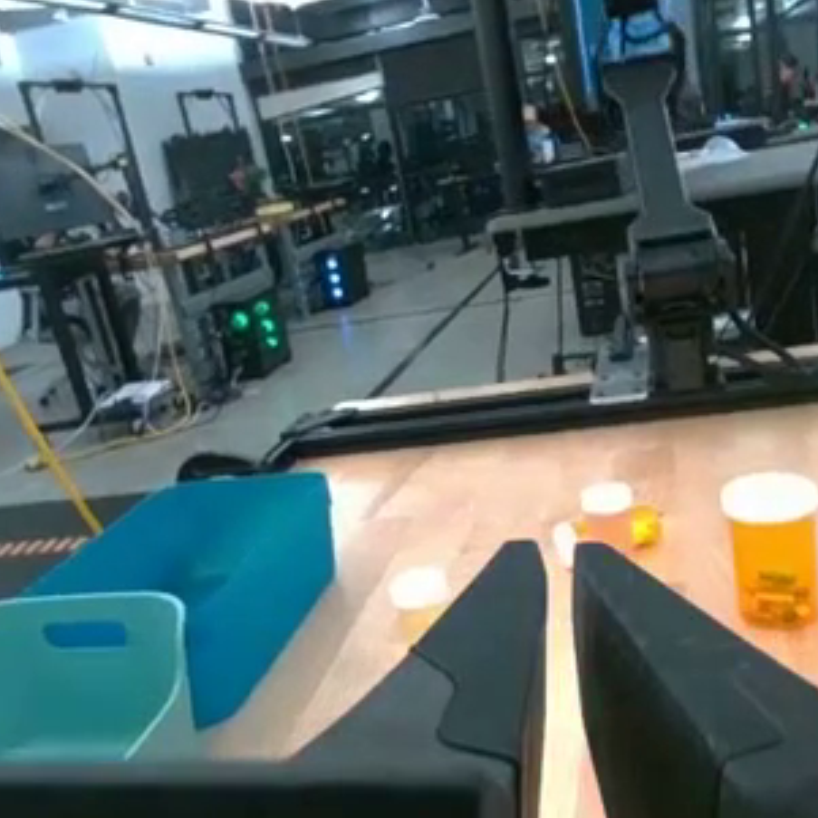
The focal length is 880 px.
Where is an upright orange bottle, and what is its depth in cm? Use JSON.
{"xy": [773, 547], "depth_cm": 41.2}
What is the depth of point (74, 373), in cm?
443.2
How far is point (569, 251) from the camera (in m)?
1.234
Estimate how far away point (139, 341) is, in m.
4.746
